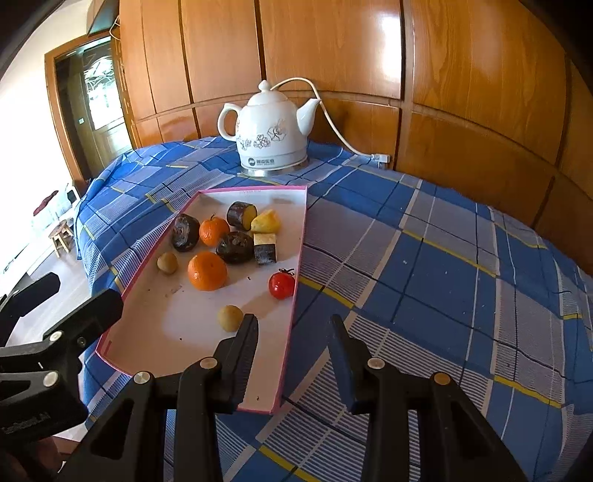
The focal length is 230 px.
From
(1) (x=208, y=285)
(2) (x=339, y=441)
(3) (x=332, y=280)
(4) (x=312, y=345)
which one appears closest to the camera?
(2) (x=339, y=441)

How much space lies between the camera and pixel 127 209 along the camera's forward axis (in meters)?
0.387

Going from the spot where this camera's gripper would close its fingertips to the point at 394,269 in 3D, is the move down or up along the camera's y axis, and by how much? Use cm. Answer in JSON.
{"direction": "up", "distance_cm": 2.4}

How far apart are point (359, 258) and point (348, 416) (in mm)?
180

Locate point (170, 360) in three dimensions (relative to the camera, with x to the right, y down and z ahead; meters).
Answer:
(-0.115, 0.096, 0.178)

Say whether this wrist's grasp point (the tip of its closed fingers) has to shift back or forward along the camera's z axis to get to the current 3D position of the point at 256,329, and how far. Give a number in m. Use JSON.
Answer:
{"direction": "back", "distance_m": 0.020}

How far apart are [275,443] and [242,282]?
16.7 cm

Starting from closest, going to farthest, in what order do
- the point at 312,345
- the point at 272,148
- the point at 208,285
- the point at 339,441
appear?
the point at 339,441 < the point at 312,345 < the point at 208,285 < the point at 272,148

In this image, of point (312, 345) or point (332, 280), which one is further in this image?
point (332, 280)

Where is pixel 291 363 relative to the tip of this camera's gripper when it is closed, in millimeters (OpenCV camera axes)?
(-2, 52, 51)

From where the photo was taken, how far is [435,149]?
15.04 inches

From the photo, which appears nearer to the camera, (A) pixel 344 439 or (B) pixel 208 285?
(A) pixel 344 439

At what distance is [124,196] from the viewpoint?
1.601 ft

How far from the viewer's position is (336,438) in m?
0.131

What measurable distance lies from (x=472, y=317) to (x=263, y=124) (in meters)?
0.449

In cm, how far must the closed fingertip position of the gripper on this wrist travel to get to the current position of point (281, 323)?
8.1

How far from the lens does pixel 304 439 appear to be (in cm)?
13.3

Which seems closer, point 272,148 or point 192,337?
point 192,337

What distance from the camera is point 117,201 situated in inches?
18.48

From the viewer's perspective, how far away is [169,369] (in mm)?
172

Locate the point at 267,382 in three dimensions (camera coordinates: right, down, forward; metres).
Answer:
(-0.020, 0.101, 0.166)

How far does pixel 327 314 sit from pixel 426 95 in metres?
0.468

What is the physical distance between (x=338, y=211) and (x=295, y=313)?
18.4 centimetres

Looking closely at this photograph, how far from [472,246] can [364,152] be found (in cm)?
34.3

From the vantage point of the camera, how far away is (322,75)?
1.340 feet

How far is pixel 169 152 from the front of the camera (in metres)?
0.697

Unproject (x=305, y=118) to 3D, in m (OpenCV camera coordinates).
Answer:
(0.026, -0.274, 0.385)
